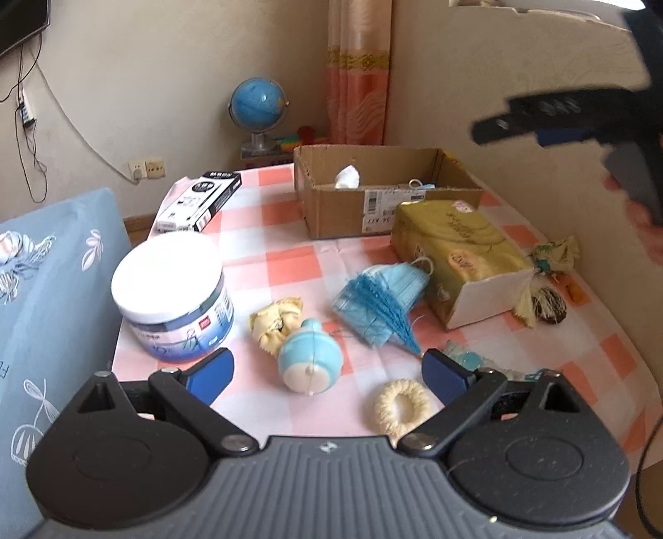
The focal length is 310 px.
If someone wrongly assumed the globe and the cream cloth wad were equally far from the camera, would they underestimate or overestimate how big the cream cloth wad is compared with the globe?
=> overestimate
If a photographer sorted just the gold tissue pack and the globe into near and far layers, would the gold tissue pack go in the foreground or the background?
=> the foreground
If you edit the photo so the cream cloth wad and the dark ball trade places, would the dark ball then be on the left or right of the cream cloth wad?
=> left
